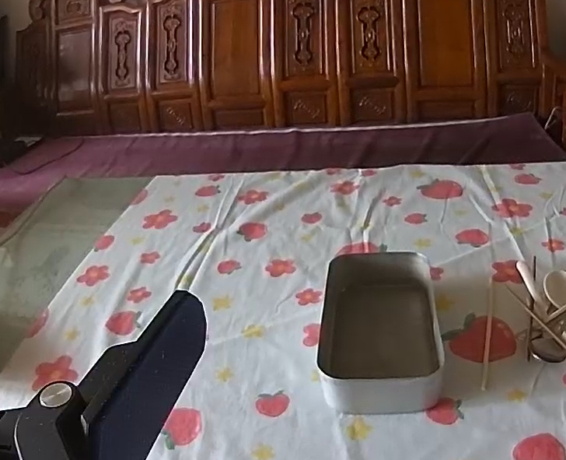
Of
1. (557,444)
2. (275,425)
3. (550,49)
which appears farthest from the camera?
(550,49)

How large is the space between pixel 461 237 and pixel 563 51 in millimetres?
1151

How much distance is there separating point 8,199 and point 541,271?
4.721 ft

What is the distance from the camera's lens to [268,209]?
84.4 cm

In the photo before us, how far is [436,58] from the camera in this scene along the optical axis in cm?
140.9

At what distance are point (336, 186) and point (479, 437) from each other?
22.59 inches

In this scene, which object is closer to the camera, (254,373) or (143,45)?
(254,373)

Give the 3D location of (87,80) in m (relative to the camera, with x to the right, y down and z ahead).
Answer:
(-0.806, -0.549, 1.736)

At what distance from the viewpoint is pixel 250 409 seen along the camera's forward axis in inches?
18.83

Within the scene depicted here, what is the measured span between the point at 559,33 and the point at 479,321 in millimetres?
1328

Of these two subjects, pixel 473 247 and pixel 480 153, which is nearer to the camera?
pixel 473 247

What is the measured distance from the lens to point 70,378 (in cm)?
53.6

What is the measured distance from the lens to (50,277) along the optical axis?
0.736 metres

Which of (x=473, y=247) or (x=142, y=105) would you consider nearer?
(x=473, y=247)

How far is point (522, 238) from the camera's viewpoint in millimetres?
656

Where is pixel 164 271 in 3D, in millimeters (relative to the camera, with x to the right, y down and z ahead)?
(-183, 65, 717)

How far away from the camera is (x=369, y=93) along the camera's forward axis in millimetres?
1495

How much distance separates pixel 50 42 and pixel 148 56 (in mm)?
508

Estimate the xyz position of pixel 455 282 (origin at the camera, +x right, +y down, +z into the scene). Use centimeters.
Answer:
(22.2, 7.3, 59.8)

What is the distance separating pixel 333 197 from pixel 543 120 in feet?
3.003

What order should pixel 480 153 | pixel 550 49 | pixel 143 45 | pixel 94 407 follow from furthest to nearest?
pixel 143 45, pixel 550 49, pixel 480 153, pixel 94 407

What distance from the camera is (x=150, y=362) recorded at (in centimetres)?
9.9

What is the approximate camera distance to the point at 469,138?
1282 mm
